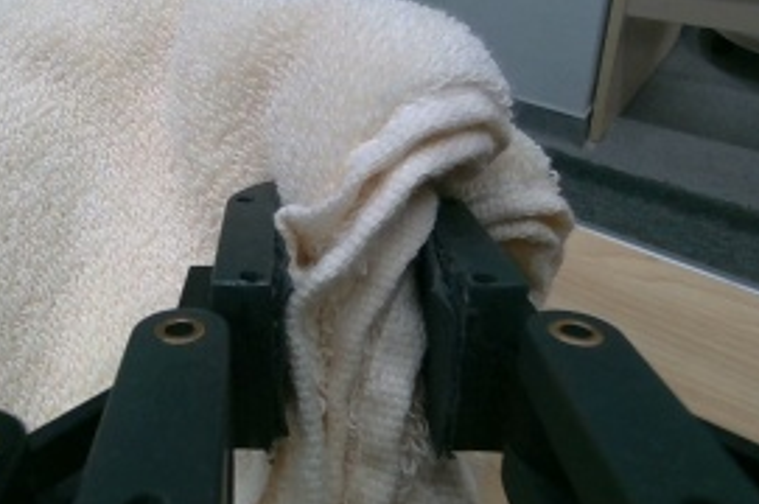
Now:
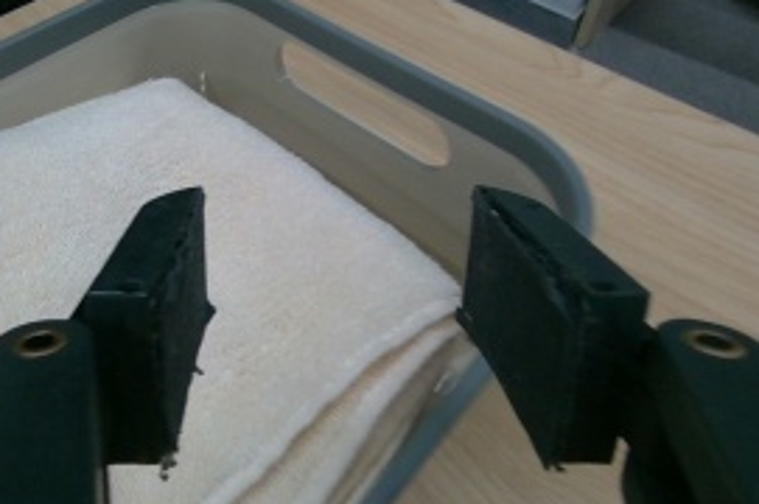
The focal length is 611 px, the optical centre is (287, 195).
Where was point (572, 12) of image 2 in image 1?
[581, 111]
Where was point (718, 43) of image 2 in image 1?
[729, 120]
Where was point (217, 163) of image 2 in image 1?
hidden
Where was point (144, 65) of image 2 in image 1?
hidden
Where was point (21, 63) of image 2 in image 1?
hidden
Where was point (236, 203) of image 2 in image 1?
hidden
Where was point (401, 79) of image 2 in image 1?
hidden
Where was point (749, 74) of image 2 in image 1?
out of view
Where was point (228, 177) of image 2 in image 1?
hidden
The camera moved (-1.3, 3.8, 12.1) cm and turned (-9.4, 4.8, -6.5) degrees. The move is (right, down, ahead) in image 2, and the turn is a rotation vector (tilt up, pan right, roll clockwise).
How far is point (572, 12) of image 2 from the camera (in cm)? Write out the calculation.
Same point in image 1: (581, 111)
Lens distortion: small
Corrected for the turn = (581, 111) rotated by (9.4, -4.8, 6.5) degrees = (542, 42)
Shift in x = 542 - 572 = -30 px
Pixels from centre = 542 - 287 = 255 px
Depth = (focal length · move right - pixels from centre · move ahead) / shift = (611 · (-1.3) - 255 · 12.1) / (-30) = (-794.3 - 3085.5) / (-30) = -3879.8 / (-30) = 129.3 cm
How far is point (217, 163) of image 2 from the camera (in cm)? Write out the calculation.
Same point in image 1: hidden, so can't triangulate
Estimated depth ≈ 21.1 cm
